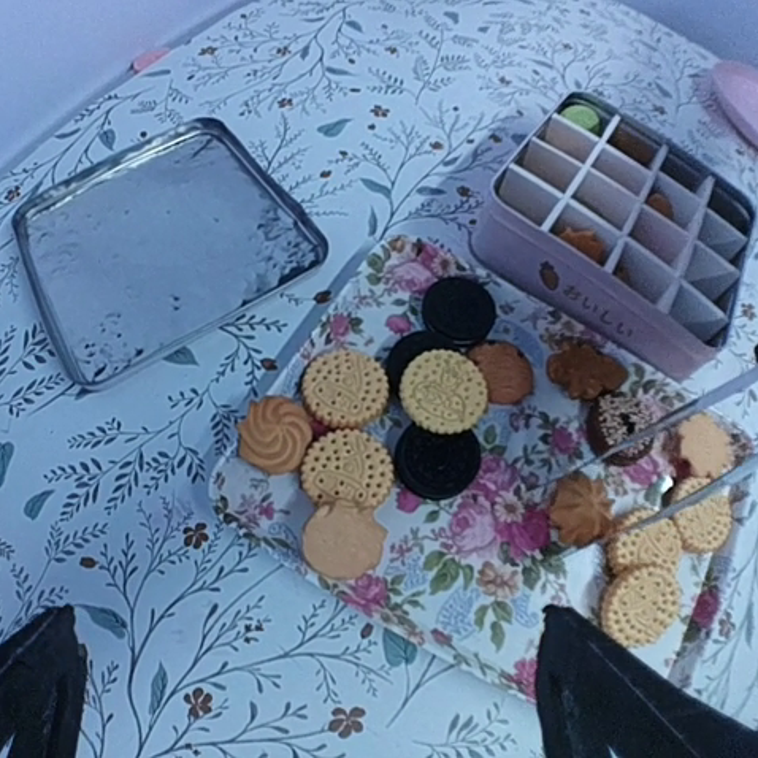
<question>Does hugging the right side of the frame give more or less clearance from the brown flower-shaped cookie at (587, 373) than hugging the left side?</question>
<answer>less</answer>
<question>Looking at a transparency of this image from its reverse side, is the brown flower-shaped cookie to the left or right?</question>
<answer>left</answer>
